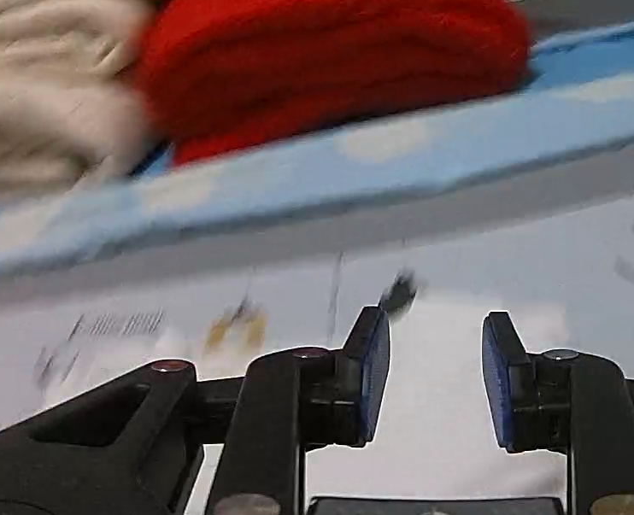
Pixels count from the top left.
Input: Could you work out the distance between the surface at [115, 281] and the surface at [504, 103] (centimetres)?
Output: 55.0 centimetres
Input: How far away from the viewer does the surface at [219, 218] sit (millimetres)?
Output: Close to 787 millimetres.
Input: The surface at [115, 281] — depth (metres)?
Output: Looks like 0.756 metres.
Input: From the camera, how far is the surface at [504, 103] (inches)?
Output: The depth is 31.7 inches.
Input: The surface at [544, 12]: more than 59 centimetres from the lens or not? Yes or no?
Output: yes
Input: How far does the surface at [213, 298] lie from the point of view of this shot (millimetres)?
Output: 672 millimetres.
